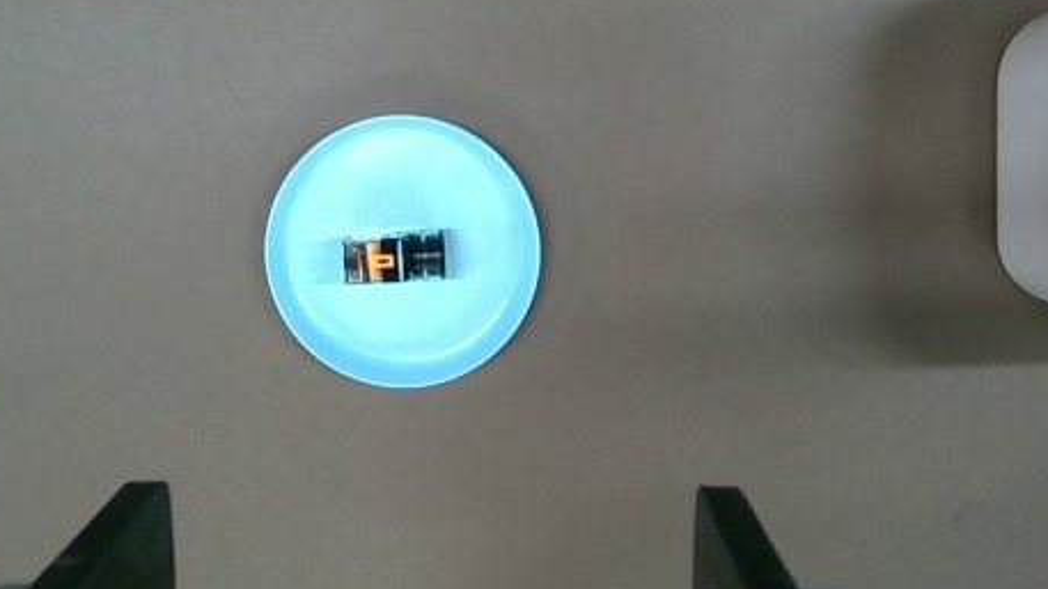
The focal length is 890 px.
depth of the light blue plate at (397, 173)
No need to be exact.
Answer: The depth is 24 in.
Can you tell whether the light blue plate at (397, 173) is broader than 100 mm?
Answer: yes
